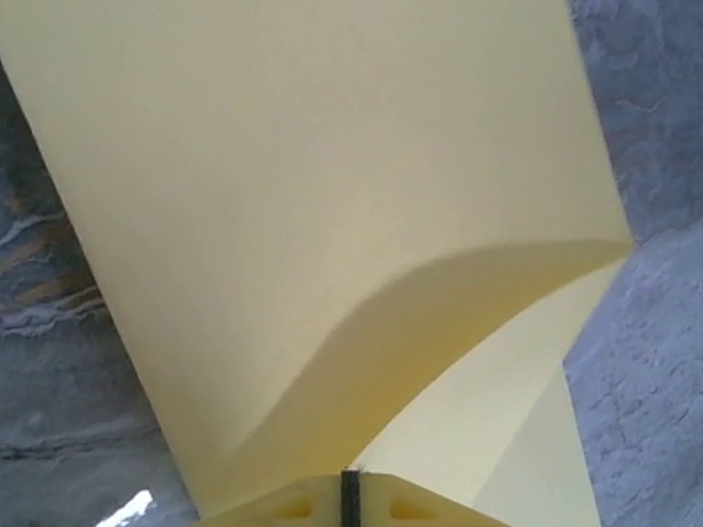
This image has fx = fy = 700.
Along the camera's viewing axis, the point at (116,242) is 94 millimetres out.
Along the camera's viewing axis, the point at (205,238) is 102 millimetres out.
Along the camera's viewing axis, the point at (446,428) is 138 millimetres out.
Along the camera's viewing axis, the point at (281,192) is 110 millimetres out.
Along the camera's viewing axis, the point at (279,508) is 79 millimetres out.
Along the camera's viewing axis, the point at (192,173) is 100 millimetres out.
